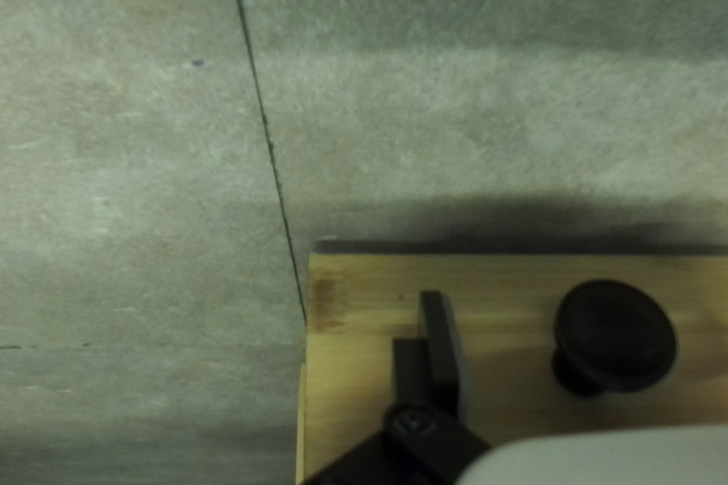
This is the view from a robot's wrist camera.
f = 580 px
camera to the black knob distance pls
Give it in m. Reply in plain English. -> Roughly 0.155 m from the viewpoint.
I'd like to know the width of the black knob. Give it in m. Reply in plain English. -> Looks like 0.033 m.
